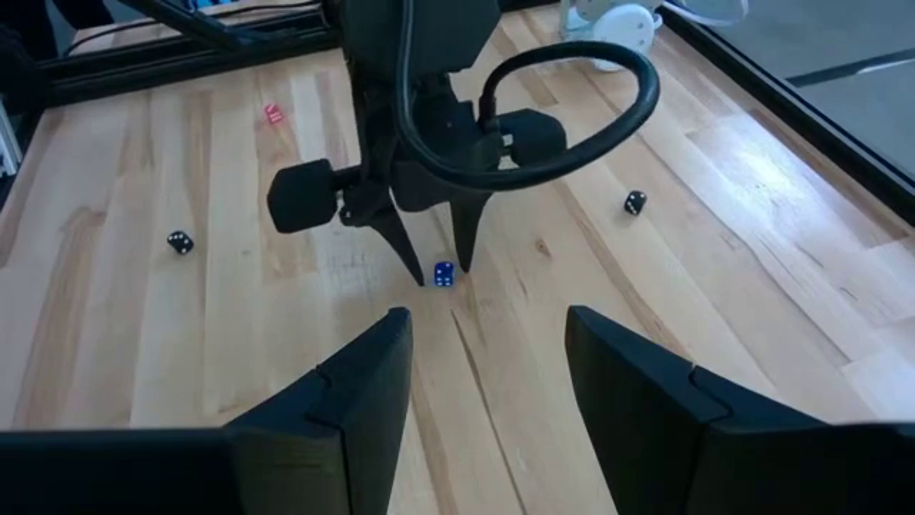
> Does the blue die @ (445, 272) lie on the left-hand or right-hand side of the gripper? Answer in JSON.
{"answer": "left"}
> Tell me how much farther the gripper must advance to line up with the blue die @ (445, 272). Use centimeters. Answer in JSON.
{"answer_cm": 23.0}
